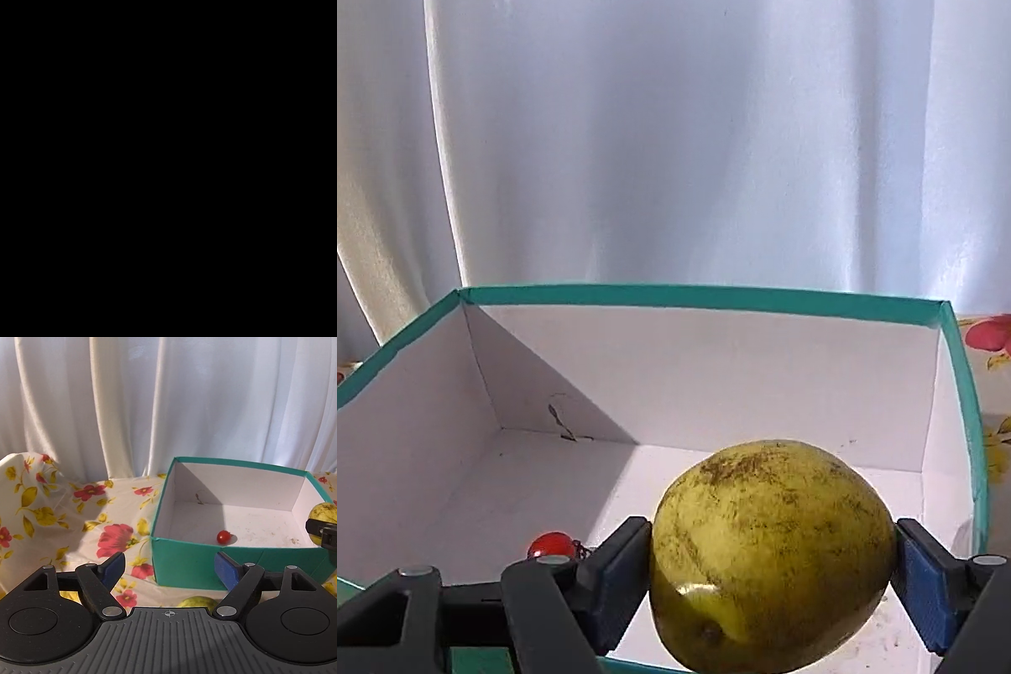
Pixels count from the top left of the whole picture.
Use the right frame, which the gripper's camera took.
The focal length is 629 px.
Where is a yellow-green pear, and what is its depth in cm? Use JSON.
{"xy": [771, 556], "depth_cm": 10.7}
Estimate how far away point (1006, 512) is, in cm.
31.8
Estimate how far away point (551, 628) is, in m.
0.074
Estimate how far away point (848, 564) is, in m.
0.111
